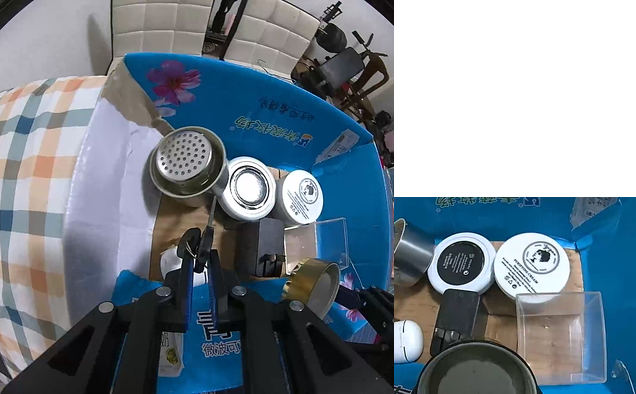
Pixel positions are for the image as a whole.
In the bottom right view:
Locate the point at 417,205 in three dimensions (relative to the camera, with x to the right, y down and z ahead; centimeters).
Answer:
(-9.6, -10.3, 16.9)

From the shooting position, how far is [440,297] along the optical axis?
0.194 m

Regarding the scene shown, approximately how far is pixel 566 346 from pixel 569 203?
0.137 meters

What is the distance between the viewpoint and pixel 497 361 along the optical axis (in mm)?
94

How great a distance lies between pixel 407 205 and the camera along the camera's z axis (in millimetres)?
167

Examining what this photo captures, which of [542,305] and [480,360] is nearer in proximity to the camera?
[480,360]

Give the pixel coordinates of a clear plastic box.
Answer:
(561, 338)

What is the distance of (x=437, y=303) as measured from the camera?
19.2 centimetres

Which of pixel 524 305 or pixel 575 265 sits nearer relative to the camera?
pixel 524 305

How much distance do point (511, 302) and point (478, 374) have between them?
0.106 meters

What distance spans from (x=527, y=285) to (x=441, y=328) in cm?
7.5

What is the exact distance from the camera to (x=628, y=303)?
0.464 feet

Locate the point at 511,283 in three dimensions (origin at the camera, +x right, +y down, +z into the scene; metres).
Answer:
(-0.002, -0.009, 0.156)

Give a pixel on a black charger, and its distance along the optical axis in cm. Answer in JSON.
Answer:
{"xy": [458, 313], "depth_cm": 13.8}

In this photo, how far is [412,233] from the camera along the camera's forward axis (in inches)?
6.03

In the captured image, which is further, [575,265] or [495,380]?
[575,265]

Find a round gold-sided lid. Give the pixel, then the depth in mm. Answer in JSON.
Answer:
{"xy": [477, 391], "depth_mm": 88}

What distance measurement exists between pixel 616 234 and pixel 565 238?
0.058 m

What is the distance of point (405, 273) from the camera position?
0.525 ft

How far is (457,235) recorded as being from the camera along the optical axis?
18.5 cm

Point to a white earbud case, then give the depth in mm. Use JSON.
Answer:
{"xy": [399, 341], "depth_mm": 155}
